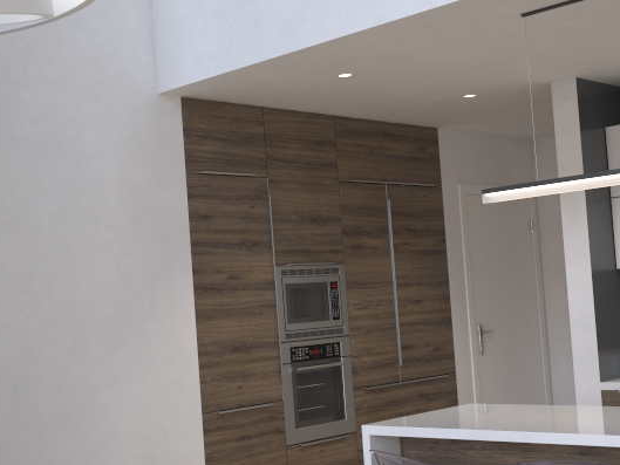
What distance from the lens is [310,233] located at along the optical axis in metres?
6.03

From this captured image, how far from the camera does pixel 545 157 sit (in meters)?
7.86

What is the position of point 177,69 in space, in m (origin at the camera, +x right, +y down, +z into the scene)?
(-0.66, -0.81, 5.20)

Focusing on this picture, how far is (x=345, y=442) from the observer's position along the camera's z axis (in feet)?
19.9

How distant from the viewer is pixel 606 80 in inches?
231

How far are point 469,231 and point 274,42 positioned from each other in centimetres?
291

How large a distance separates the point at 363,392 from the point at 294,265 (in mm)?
948

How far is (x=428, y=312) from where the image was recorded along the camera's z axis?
6789 mm

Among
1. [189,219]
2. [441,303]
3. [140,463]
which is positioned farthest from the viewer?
[441,303]

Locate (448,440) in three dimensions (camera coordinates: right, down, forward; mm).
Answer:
(575, 869, 4317)

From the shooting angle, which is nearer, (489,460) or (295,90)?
(489,460)

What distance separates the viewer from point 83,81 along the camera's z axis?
4973 mm

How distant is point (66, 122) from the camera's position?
16.0 ft

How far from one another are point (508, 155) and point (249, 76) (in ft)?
10.3

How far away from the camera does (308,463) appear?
230 inches

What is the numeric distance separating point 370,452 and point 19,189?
1.96 m

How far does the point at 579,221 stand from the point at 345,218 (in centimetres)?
138

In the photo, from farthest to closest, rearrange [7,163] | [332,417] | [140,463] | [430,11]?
[332,417]
[140,463]
[7,163]
[430,11]

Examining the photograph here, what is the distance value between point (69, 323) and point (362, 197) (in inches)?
89.5

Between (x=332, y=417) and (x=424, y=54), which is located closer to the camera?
(x=424, y=54)

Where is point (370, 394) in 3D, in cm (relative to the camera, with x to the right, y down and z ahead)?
(37, 98, 629)

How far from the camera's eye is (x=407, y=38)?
4572 mm
